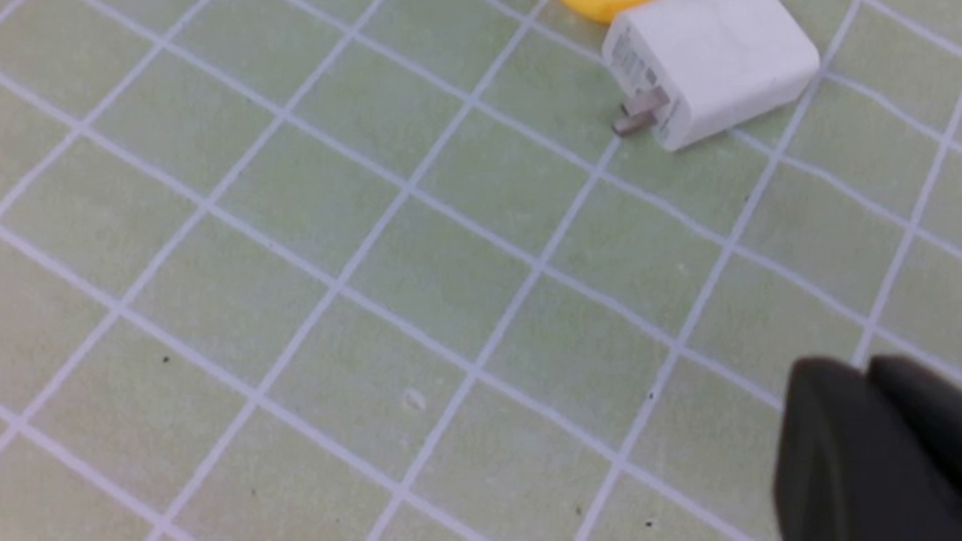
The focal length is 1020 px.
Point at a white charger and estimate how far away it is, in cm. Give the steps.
Pixel: (712, 54)
Opposite edges: (624, 92), (794, 20)
Span in the image = √((794 - 624)² + (92 - 20)²) = 185 px
Actual span ≈ 6.2 cm
Depth = focal length × actual span / span in the image = 1020 × 6.2 / 185 = 34.2 cm
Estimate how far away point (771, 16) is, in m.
0.353
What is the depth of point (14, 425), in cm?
28.9
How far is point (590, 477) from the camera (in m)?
0.299
